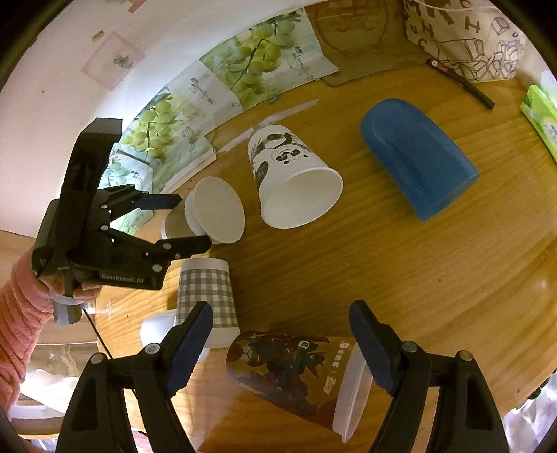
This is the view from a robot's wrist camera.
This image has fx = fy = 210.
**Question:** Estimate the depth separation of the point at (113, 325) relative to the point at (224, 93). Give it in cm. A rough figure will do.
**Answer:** 9 centimetres

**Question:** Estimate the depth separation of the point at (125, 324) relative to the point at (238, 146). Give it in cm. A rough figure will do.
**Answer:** 6 centimetres

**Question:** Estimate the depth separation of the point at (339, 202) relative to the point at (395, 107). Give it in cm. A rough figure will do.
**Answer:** 7 centimetres

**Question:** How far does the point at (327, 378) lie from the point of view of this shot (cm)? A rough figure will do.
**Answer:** 11 centimetres

